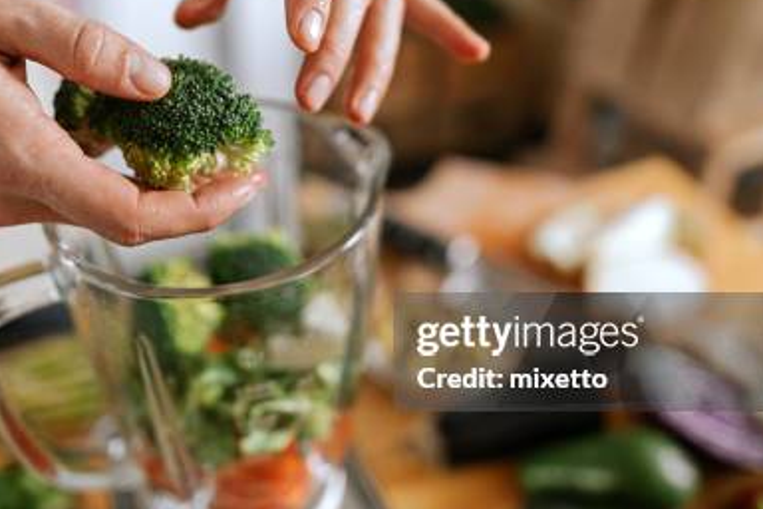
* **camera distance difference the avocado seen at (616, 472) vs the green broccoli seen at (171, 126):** 22.5 centimetres
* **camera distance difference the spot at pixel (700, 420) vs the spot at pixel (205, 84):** 26.2 centimetres
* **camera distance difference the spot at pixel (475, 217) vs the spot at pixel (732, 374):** 24.9 centimetres
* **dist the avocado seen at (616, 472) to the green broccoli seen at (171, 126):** 38.3 centimetres
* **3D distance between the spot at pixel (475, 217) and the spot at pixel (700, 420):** 31.0 centimetres
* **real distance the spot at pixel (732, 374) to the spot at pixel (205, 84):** 45.7 centimetres
